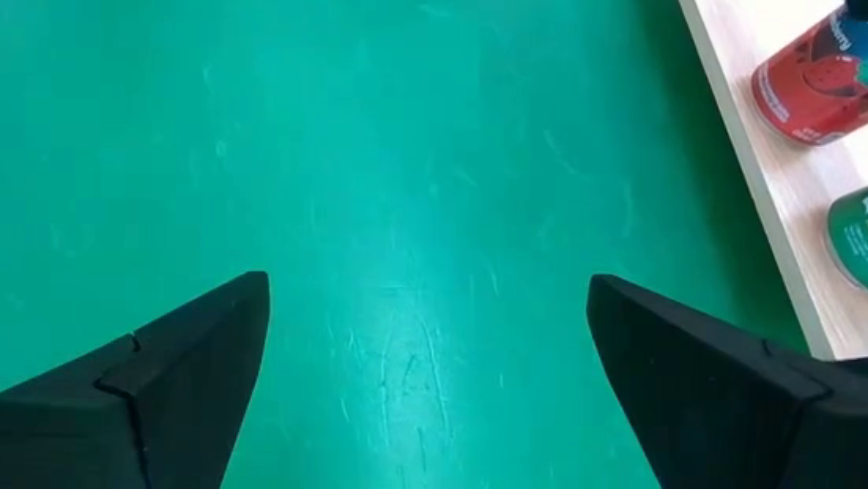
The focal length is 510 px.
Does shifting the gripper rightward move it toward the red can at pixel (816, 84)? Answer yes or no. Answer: yes
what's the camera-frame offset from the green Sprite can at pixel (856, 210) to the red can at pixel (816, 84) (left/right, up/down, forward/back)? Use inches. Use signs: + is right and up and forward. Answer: [-0.6, 2.9, 0.3]
